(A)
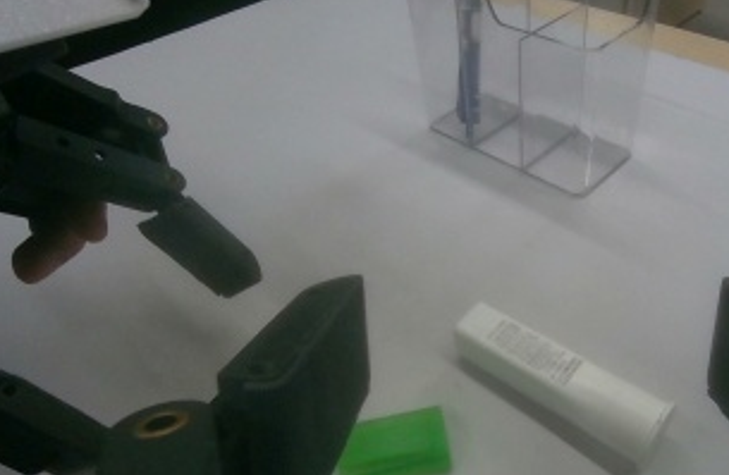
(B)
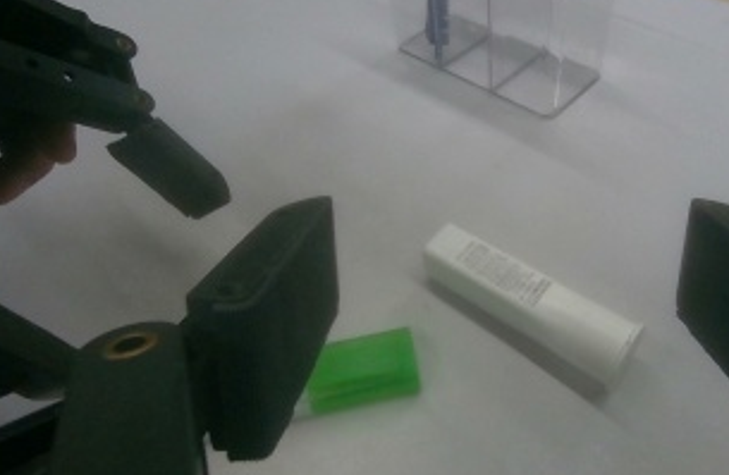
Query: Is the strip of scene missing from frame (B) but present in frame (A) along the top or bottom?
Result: Top
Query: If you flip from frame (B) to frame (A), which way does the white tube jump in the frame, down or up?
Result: Down
